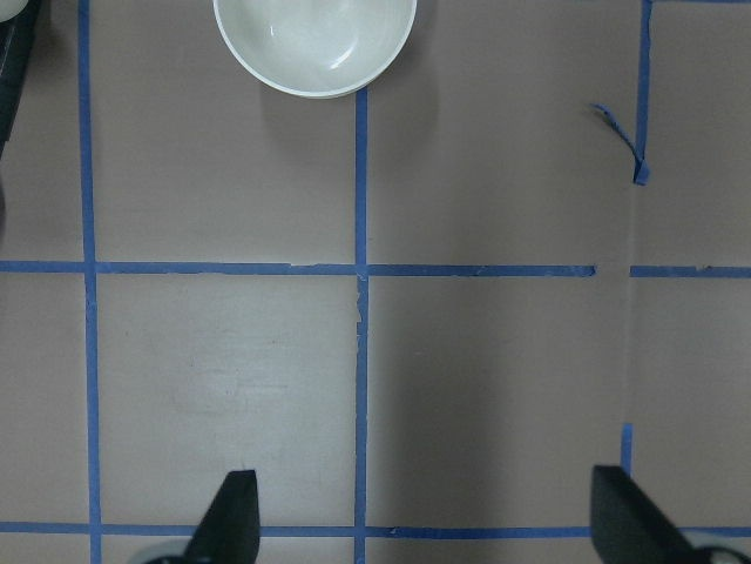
how far left right up down to get on the cream-white round bowl at (x=309, y=47)
[inches] Answer: left by 2.9 inches, up by 8.8 inches
Camera distance of the cream-white round bowl at (x=309, y=47) (inches)? Answer: 18.3 inches
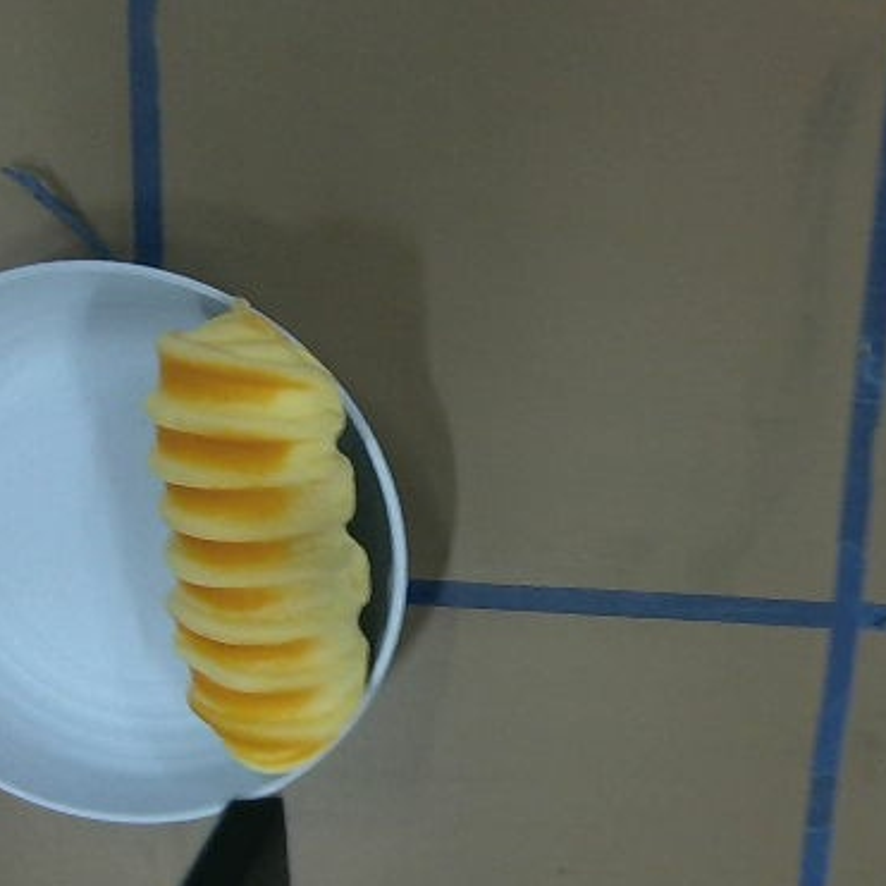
Camera distance of the cream-white round bowl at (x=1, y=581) (inches)? Answer: 16.3 inches
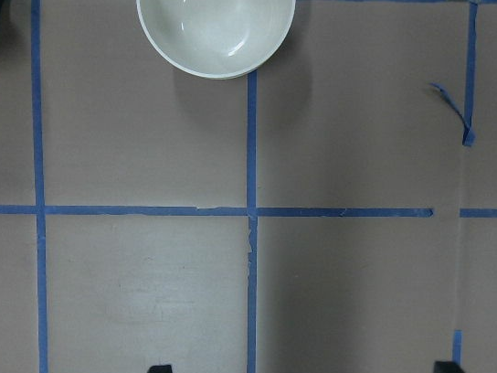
Camera distance of the cream-white round bowl at (x=211, y=37) (inches)? Answer: 18.3 inches
